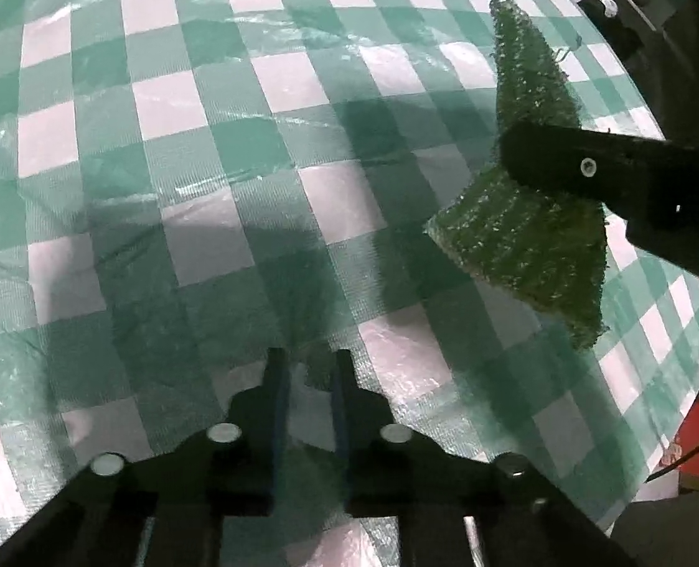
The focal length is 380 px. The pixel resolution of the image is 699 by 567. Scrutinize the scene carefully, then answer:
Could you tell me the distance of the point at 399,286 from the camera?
0.155 meters

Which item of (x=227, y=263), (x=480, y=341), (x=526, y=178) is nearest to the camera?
(x=526, y=178)

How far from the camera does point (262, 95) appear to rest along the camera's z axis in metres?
0.157

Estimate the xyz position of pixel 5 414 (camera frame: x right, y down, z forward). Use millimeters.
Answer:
(-121, 51, 89)

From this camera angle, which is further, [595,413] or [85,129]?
[595,413]

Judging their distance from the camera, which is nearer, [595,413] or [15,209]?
[15,209]

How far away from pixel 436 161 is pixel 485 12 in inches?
6.39

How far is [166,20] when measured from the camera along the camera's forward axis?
14.4 cm

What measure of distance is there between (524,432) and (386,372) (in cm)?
7.3

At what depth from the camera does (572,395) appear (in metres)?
0.162

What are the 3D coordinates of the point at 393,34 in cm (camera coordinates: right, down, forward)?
(3.0, -14.5, 18.9)

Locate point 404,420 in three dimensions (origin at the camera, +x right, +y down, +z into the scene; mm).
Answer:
(22, 53, 140)

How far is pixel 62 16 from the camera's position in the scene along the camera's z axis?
0.121 m

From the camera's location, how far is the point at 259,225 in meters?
0.144

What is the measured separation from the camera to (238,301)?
0.135 meters

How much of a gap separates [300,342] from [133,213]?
8.1cm

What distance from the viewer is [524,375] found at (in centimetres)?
15.9

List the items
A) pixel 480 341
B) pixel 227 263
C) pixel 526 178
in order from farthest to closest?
pixel 480 341, pixel 227 263, pixel 526 178

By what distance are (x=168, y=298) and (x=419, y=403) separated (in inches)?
4.05

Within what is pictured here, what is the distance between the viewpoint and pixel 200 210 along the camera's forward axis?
0.452 ft

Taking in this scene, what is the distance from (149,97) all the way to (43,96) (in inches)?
2.18

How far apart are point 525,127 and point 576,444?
15.0cm
